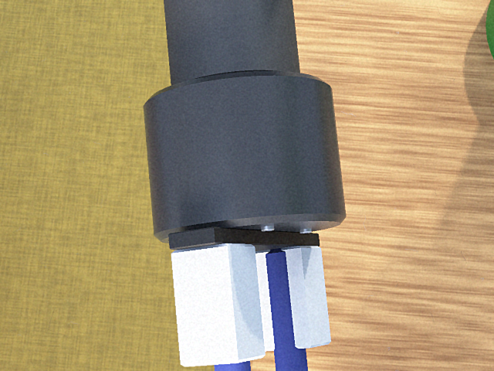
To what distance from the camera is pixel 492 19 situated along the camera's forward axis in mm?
670

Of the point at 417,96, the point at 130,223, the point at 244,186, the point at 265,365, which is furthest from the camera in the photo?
the point at 130,223

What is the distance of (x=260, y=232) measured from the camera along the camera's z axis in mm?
349

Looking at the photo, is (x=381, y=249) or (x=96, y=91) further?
(x=96, y=91)

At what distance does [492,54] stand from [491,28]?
0.02 meters

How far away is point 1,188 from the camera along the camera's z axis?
4.749 feet

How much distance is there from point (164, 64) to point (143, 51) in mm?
41

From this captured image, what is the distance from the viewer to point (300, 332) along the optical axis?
0.37m

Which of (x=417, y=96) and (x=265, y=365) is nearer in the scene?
(x=265, y=365)

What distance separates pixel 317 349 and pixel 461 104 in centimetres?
21.1

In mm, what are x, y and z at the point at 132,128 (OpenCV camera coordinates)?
(-186, -92, 1479)

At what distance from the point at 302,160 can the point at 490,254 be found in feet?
1.14

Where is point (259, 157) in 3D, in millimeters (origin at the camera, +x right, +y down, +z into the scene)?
(5, -10, 328)

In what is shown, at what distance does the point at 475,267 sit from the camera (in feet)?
2.09

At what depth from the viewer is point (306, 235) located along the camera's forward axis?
0.39 metres

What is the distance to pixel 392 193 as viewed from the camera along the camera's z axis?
653mm

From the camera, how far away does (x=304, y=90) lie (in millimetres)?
340

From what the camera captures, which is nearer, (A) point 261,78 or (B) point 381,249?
(A) point 261,78

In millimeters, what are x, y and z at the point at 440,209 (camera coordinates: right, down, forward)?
(138, 17, 650)

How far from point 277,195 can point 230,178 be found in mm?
18

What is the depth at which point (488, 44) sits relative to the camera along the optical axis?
2.237ft

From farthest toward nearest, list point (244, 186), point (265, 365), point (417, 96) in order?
point (417, 96)
point (265, 365)
point (244, 186)
